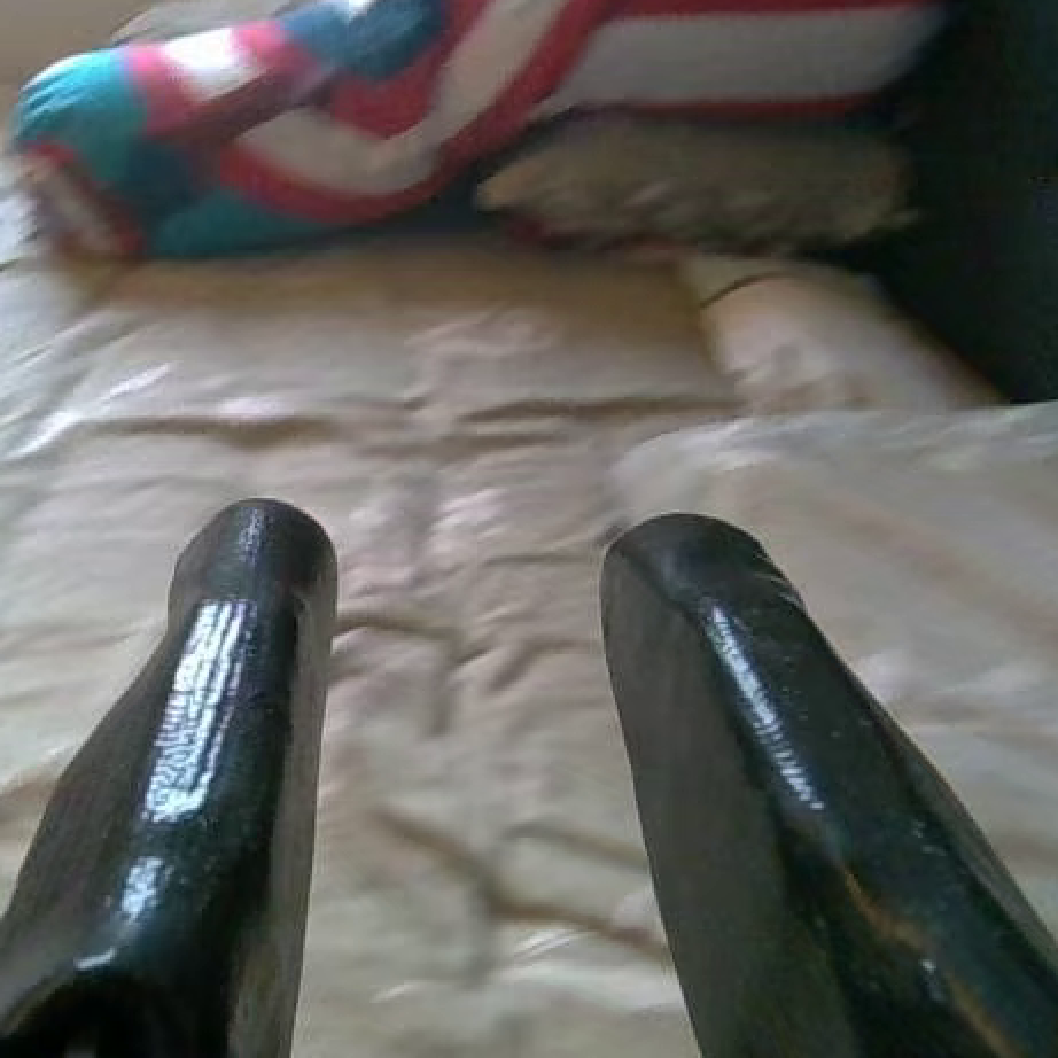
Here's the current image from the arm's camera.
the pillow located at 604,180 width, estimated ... 11.4 cm
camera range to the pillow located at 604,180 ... 87.8 cm
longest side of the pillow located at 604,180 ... 41.8 cm
